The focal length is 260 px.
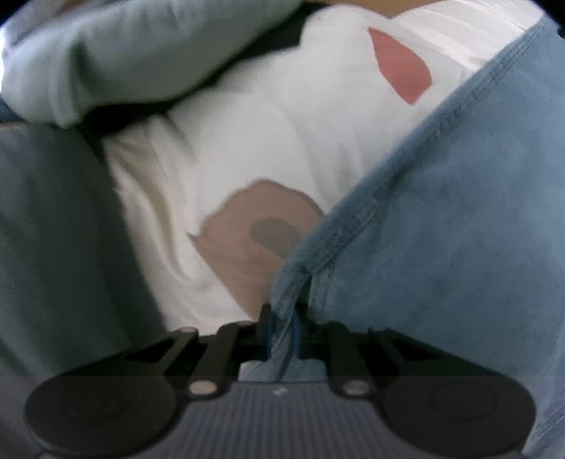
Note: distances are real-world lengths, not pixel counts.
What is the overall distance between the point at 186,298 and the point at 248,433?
0.444 ft

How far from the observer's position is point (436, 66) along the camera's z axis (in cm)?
14.5

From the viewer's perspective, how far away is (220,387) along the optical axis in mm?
57

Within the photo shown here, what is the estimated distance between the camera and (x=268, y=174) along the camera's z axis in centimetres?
16.0

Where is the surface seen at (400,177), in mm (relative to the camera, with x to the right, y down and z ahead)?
(70, -35, 136)

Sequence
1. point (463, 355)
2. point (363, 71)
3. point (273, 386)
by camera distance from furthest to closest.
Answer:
point (363, 71), point (463, 355), point (273, 386)

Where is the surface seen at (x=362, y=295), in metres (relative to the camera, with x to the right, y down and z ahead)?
(0.045, 0.032, 0.136)

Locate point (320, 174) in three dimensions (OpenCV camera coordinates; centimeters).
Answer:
(2.4, -3.8, 15.0)

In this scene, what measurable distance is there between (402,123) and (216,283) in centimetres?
15.8

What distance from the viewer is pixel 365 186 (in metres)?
0.133

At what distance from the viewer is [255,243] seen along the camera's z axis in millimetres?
162

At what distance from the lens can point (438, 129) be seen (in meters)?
0.123

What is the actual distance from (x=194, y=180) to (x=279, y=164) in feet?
0.211

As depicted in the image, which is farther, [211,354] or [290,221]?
[290,221]

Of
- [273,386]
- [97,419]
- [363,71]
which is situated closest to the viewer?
[97,419]

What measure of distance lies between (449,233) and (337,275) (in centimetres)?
7.3

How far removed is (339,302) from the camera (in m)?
0.136

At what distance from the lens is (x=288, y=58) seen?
15.5 centimetres

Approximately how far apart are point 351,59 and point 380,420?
0.638 feet

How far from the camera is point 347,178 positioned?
144mm

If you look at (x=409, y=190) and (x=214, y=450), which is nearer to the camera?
(x=214, y=450)

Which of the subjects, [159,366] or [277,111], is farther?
[277,111]
